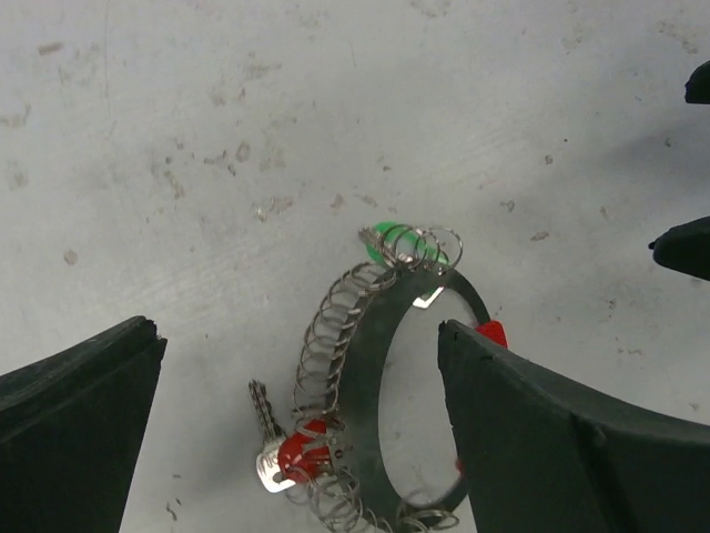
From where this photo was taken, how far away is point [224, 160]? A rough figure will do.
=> Roughly 24 cm.
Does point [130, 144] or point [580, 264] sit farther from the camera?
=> Point [580, 264].
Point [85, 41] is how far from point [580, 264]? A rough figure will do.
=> Roughly 29 cm.
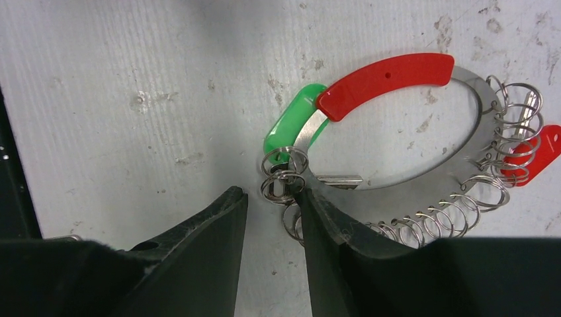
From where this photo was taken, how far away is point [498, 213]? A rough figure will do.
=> Roughly 18 cm.
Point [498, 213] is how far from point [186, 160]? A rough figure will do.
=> Roughly 19 cm.
